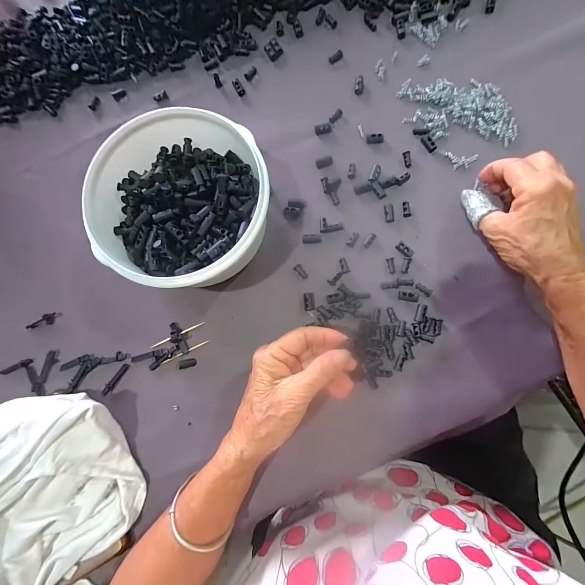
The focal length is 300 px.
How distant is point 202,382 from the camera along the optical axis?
311 mm

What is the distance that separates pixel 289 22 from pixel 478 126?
0.835ft

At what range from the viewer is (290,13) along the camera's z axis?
0.362 meters

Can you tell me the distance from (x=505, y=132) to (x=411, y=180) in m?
0.114

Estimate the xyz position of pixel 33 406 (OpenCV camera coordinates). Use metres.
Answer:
(-0.229, 0.101, 0.267)

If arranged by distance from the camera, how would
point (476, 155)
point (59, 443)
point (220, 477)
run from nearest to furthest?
point (220, 477) → point (59, 443) → point (476, 155)

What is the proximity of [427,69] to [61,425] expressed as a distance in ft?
1.702

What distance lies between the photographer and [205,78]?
36.2 centimetres

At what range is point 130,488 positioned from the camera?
29.0cm

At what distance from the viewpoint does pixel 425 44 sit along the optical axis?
34.7cm

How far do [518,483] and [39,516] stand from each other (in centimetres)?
53.0

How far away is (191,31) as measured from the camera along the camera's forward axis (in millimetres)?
357

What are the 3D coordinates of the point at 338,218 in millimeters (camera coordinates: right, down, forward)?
(50, -80, 326)

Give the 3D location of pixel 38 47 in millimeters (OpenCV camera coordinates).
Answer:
(-301, -290, 357)

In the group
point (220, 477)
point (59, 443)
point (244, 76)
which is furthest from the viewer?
point (244, 76)

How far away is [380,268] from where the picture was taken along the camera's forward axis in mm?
314

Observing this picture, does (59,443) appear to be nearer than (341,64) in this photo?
Yes

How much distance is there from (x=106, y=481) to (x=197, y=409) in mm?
102

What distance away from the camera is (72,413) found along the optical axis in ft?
0.870

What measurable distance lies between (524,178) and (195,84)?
1.196ft

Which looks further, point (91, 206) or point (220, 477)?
point (91, 206)

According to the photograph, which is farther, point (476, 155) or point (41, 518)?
point (476, 155)

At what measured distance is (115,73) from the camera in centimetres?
36.1
